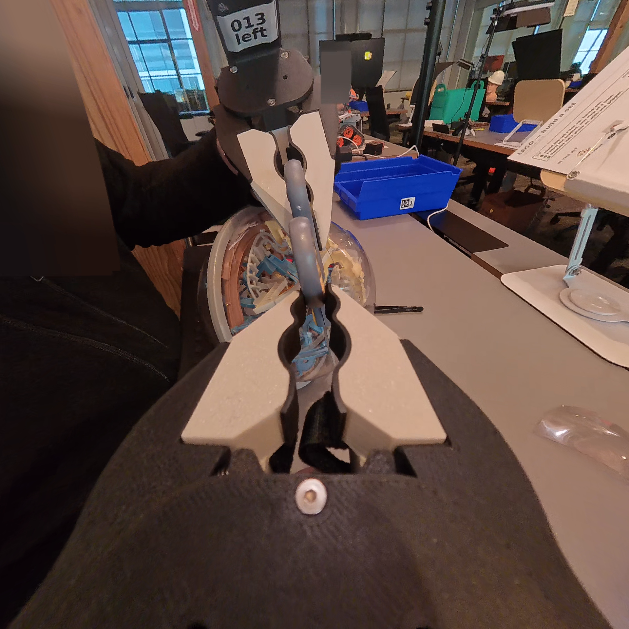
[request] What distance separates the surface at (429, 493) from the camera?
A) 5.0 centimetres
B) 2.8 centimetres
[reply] A)
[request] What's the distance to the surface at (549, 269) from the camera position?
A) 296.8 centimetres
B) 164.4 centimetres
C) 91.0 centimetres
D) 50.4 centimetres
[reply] D)
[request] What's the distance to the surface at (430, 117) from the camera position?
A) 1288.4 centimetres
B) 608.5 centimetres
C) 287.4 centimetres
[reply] C)
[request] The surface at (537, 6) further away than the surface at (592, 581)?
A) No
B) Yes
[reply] B)
